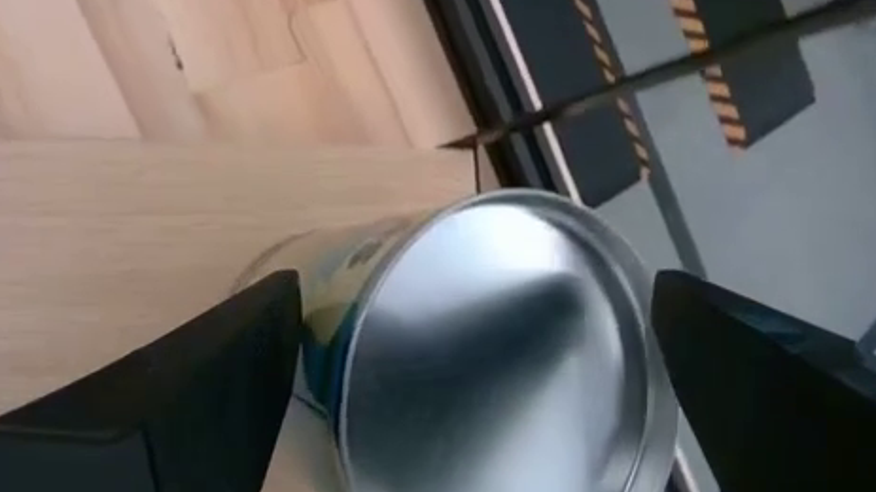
Where's the can relative to you, gripper frame, all three ways? Report lengths in cm. Number only. Positive means right and up and forward.
[-0.1, -1.7, -0.1]
